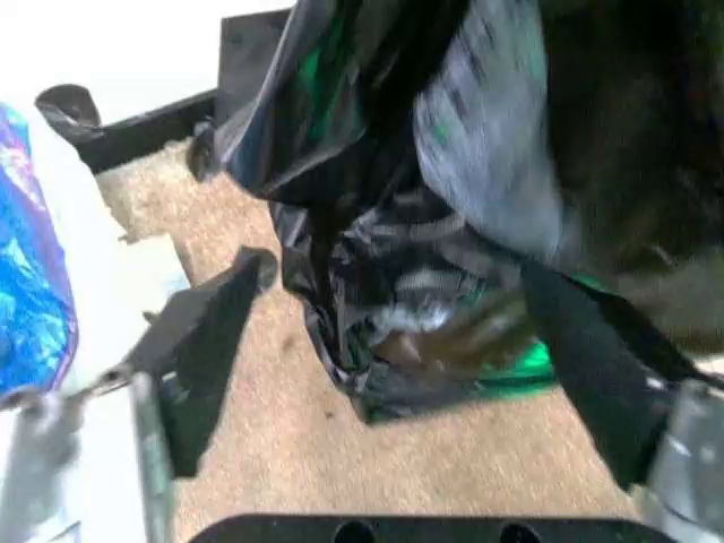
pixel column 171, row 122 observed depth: 54.0 cm
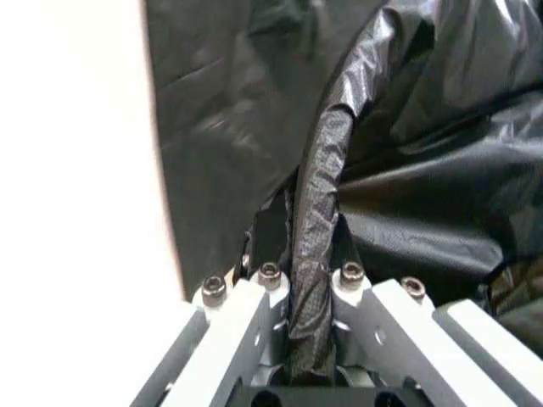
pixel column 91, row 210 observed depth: 22.8 cm
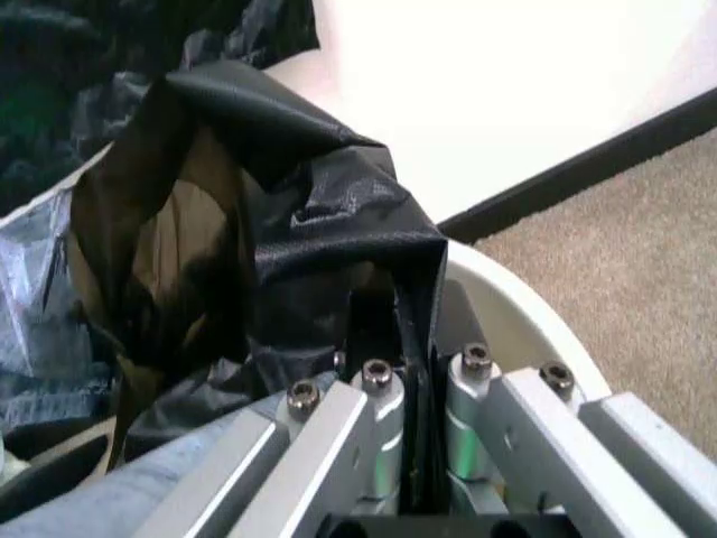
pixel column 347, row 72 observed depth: 37.6 cm
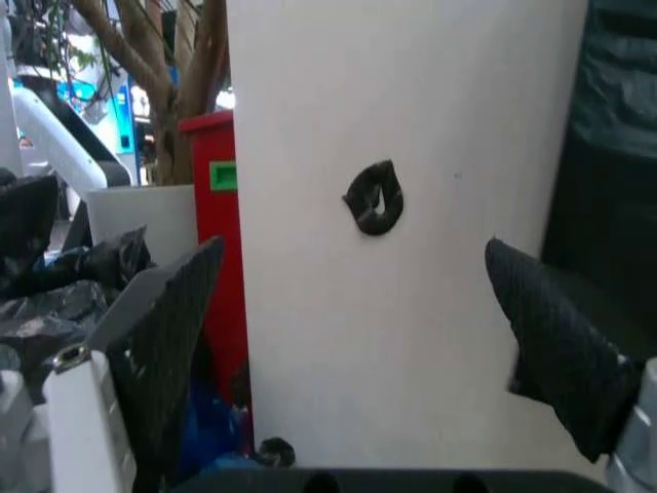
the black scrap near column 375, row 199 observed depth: 40.1 cm
